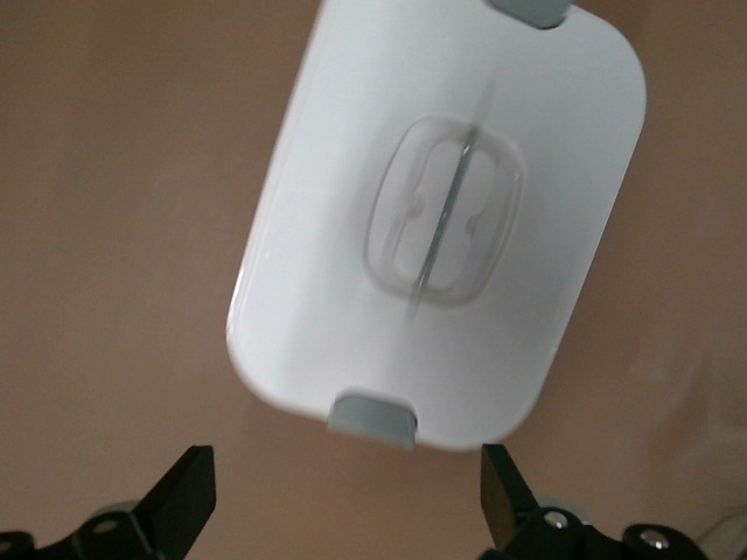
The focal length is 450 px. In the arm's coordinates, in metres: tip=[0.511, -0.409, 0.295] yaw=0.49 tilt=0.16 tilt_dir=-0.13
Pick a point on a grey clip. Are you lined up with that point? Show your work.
Grey clip: pixel (374, 417)
Where the gripper would land: (333, 337)
Offset right in the picture ≈ 0.027 m
Offset up in the picture ≈ -0.060 m
Picture right, in the arm's axes = (cos(yaw), sin(yaw)) = (cos(0.49), sin(0.49)) = (0.882, 0.471)
Picture up, in the arm's axes = (-sin(yaw), cos(yaw)) = (-0.471, 0.882)
Move = offset right · picture right + offset up · picture up = 0.027 · (0.882, 0.471) + (-0.060) · (-0.471, 0.882) = (0.052, -0.040) m
New position = tip + move = (0.511, -0.409) + (0.052, -0.040) = (0.563, -0.449) m
Distance to move = √(0.052² + (-0.040)²) = 0.066 m
Lined up (within 0.02 m)? 0.066 ≥ 0.02, so no
